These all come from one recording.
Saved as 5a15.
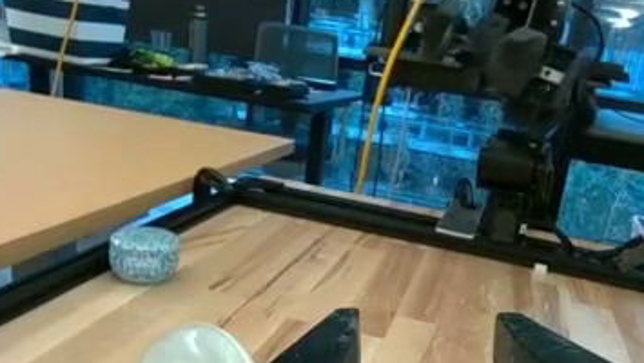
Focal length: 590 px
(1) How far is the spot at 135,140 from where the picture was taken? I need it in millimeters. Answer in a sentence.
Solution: Seen from the camera, the spot at 135,140 lies at a depth of 976 mm.
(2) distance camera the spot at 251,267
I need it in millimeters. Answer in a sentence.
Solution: In camera coordinates, the spot at 251,267 has a depth of 589 mm.
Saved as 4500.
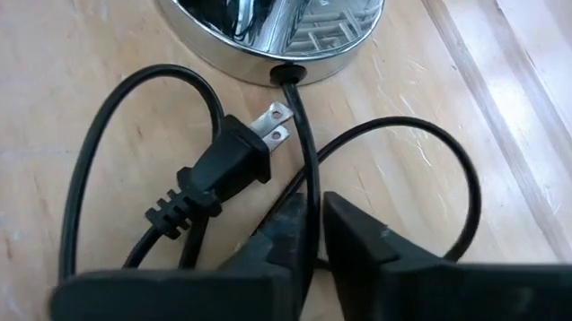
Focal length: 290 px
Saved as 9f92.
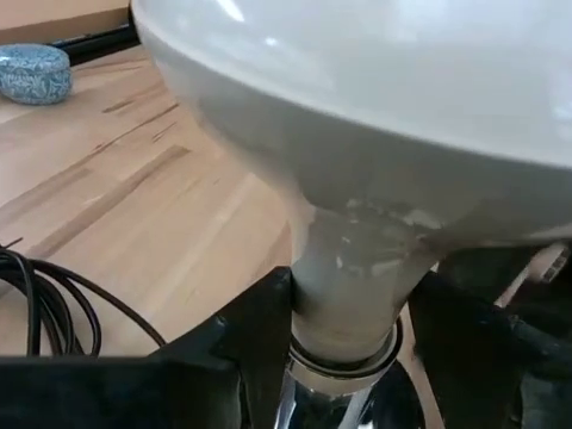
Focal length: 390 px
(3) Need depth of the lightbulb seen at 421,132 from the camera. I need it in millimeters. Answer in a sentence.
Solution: The camera is separated from the lightbulb seen at 421,132 by 45 mm.
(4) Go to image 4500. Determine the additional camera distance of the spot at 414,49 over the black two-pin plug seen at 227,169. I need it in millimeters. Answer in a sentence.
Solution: Measured from the camera, the spot at 414,49 sits behind the black two-pin plug seen at 227,169 by 54 mm.
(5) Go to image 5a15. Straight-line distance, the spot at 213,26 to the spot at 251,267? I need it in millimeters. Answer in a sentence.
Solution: The estimated distance from the spot at 251,267 to the spot at 213,26 is 2303 mm.
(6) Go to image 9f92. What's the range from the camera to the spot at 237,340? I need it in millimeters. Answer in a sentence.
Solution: The image puts the spot at 237,340 at a depth of 66 mm.
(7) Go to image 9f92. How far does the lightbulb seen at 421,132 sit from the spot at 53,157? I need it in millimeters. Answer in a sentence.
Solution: The lightbulb seen at 421,132 lies at a distance from the spot at 53,157 of about 308 mm.
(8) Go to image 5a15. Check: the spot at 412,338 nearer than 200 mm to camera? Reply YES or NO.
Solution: NO.
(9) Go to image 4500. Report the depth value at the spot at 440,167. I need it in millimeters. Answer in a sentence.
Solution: Seen from the camera, the spot at 440,167 lies at a depth of 128 mm.
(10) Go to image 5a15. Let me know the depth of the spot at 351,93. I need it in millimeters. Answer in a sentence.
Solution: The z-distance from the camera to the spot at 351,93 is 2441 mm.
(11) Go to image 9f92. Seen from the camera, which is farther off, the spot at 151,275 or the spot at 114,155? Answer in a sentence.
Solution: Of the spot at 151,275 and the spot at 114,155, the camera is farther from the spot at 114,155.
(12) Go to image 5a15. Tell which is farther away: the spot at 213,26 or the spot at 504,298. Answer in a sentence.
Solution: In terms of distance to the camera, between the spot at 213,26 and the spot at 504,298 the larger belongs to the spot at 213,26.
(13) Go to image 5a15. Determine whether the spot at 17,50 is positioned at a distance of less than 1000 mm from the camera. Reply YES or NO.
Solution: NO.
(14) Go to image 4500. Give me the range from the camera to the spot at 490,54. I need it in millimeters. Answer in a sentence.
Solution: Looking through the camera, the spot at 490,54 is about 151 mm away.
